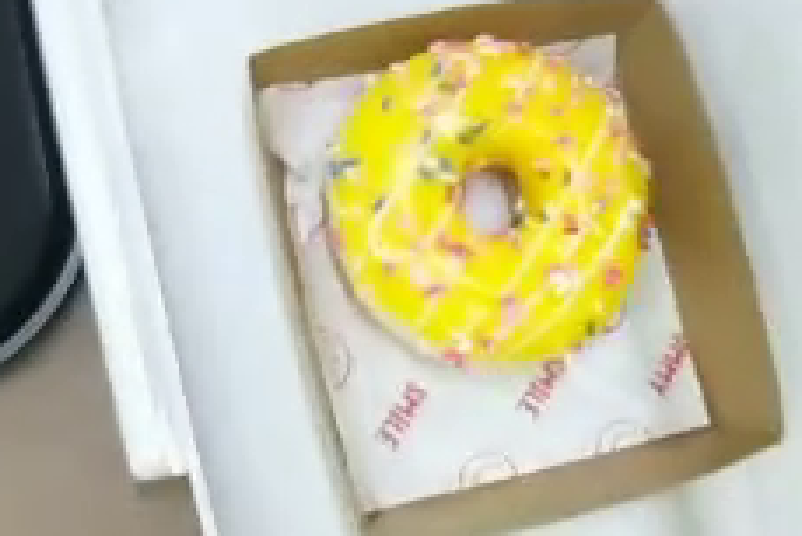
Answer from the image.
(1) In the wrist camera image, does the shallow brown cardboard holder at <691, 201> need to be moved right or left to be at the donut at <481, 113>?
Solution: left
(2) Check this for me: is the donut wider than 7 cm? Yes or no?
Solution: yes
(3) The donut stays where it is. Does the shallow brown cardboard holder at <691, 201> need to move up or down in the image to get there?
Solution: up
